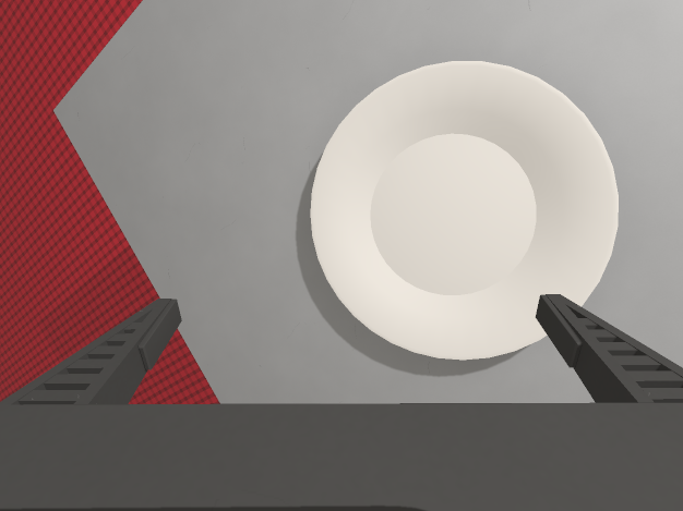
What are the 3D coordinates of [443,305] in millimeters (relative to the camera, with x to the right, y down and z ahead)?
(78, 38, 318)

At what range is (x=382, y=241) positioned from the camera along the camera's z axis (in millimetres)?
330

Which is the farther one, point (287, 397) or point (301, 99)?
point (287, 397)

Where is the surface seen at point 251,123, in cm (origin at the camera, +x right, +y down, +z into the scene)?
(-7.8, -11.4, 35.8)

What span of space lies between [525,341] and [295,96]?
25.6 cm

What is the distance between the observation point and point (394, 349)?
34.7 centimetres

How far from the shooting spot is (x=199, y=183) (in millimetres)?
389

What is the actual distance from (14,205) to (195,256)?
5.251 feet

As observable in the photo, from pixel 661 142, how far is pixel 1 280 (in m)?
2.118

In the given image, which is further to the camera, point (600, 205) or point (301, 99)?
point (301, 99)

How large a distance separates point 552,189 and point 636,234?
0.060m

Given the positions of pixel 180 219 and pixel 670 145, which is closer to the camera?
pixel 670 145

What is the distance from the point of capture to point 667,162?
25.8 cm

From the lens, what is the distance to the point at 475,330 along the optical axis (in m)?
0.306

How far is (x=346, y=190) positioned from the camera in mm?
325

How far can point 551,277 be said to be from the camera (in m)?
0.283

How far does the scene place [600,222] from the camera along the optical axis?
26.2 centimetres
